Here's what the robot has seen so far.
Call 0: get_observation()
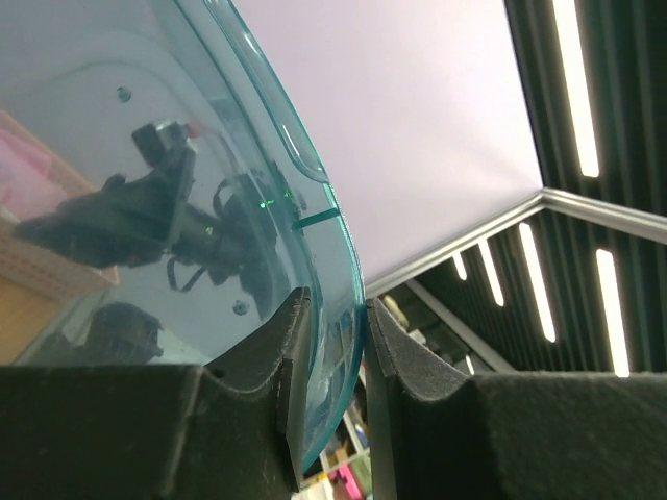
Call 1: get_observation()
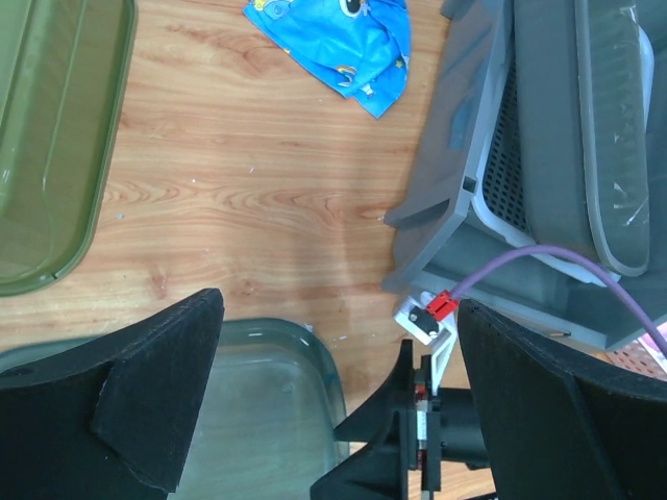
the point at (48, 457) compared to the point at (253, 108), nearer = point at (48, 457)
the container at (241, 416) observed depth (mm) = 431
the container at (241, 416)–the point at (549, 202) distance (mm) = 364
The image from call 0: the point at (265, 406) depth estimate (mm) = 65
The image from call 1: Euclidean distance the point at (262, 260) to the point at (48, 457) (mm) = 394
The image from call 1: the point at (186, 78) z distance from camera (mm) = 453
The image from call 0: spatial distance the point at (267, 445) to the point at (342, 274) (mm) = 71
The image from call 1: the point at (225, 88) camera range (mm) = 466
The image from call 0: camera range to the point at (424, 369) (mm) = 81
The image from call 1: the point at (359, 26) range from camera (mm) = 495
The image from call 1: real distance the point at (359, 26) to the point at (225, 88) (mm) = 180
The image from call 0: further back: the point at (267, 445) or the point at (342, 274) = point at (342, 274)
